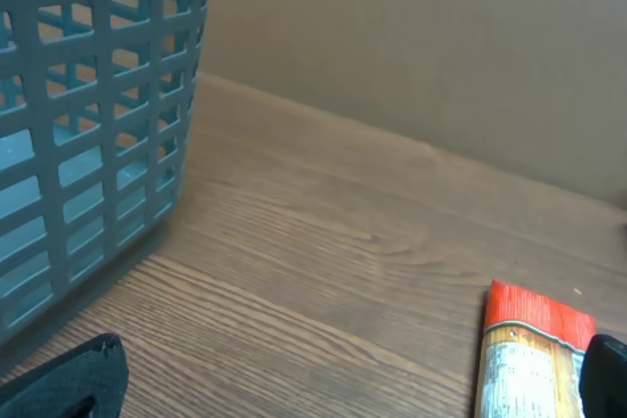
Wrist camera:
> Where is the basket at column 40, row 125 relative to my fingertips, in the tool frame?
Left: 12.6 cm, then up: 2.5 cm, then forward: 10.3 cm.
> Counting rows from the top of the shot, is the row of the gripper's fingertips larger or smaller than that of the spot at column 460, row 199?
Larger.
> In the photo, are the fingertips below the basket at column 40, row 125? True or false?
True.
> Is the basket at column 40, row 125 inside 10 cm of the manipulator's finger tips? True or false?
False.
